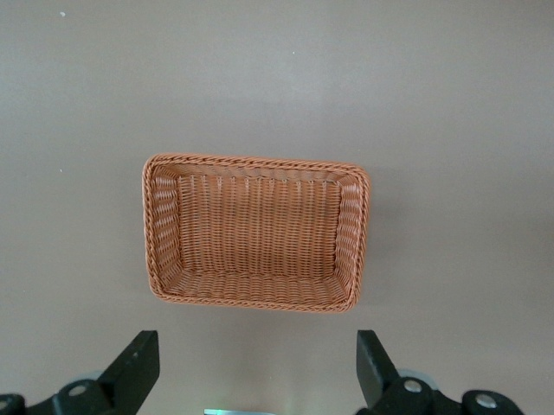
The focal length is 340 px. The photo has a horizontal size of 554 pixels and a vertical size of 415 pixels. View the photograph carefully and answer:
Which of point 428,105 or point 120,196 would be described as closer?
point 428,105

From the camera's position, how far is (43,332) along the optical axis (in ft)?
2.115

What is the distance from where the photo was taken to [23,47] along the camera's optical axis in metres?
0.528

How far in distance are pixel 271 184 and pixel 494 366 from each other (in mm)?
545

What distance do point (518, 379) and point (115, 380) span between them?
30.58 inches

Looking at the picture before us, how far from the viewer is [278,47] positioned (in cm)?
51.6

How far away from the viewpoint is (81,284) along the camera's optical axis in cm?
61.8

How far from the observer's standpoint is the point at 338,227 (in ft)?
1.869

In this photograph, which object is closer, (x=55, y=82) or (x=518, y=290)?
(x=55, y=82)

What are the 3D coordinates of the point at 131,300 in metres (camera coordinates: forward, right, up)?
(0.623, -0.277, -0.167)

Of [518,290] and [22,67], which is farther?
[518,290]

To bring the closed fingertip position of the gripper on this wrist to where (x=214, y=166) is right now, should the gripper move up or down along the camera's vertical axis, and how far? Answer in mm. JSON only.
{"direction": "up", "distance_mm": 132}

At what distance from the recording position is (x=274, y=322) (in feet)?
2.046

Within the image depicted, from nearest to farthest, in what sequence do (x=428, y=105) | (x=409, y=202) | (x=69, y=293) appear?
1. (x=428, y=105)
2. (x=409, y=202)
3. (x=69, y=293)

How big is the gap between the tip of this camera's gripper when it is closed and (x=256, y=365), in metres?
0.537

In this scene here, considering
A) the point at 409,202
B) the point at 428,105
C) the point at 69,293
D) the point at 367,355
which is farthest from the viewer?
the point at 69,293

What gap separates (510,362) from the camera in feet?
2.060

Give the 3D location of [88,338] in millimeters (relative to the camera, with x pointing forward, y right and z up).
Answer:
(645, -370, -247)

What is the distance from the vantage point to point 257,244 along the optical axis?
1.909ft

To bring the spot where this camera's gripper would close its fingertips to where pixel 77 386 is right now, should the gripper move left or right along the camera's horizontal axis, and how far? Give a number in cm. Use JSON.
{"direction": "left", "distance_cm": 5.3}

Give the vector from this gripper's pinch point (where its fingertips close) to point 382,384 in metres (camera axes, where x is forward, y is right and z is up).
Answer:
(-0.051, 0.045, 0.003)

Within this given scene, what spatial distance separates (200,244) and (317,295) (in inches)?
8.62

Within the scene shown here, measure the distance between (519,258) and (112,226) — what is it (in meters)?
0.717

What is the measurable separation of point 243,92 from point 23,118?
371 millimetres

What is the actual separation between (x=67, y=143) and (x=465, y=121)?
25.82 inches

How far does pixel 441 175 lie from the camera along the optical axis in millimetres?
553

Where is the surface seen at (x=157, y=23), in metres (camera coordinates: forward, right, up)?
(0.514, -0.189, 0.290)
